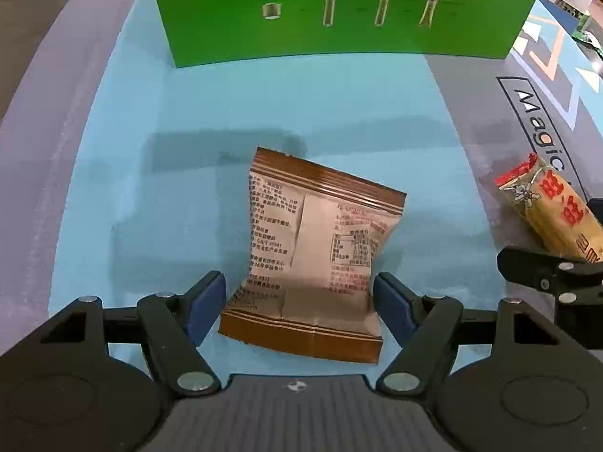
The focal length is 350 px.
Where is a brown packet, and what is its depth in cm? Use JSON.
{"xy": [319, 222], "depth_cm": 15.1}
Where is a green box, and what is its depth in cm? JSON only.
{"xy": [259, 15], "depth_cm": 20.0}
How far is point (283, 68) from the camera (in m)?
0.23
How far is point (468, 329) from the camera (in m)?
0.09
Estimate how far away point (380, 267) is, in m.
0.17
